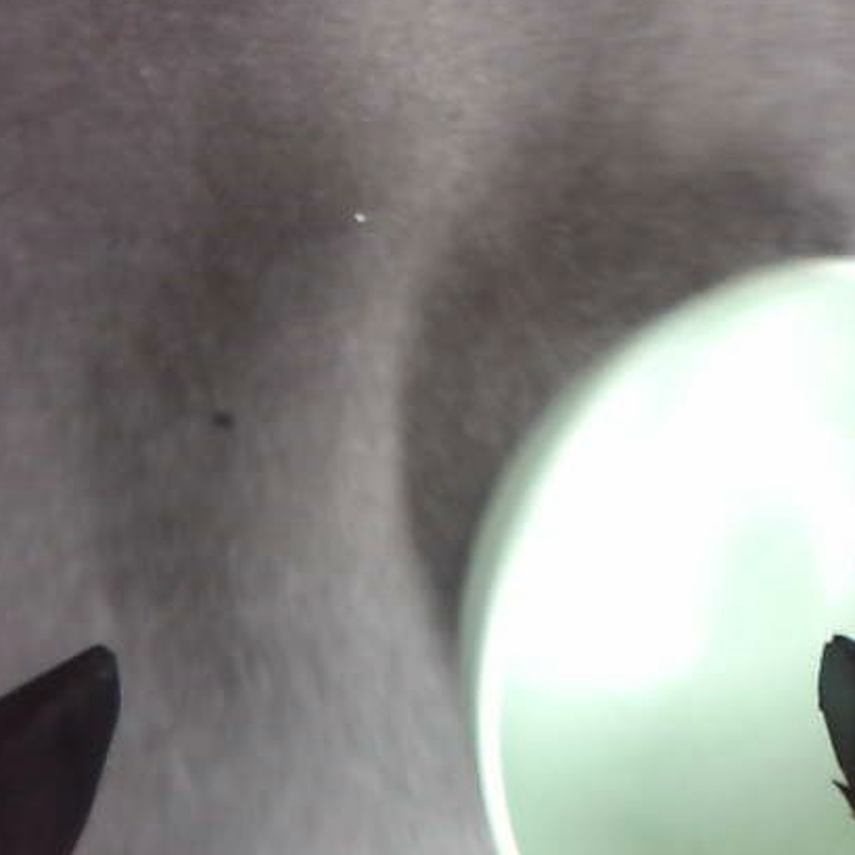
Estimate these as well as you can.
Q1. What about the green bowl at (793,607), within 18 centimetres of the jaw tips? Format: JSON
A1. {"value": true}

